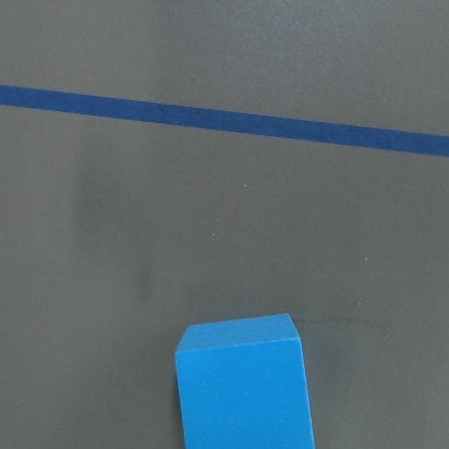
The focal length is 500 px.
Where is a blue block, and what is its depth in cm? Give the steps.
Location: (242, 376)
Opposite edges: (181, 401), (307, 386)
Span in the image = √((307 − 181)² + (401 − 386)²) = 127 px
Real span ≈ 4.9 cm
Distance = focal length × real span ÷ span in the image = 500 × 4.9 ÷ 127 = 19.3 cm
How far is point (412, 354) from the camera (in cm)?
24.3
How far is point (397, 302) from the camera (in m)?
0.245
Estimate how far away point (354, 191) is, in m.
0.248
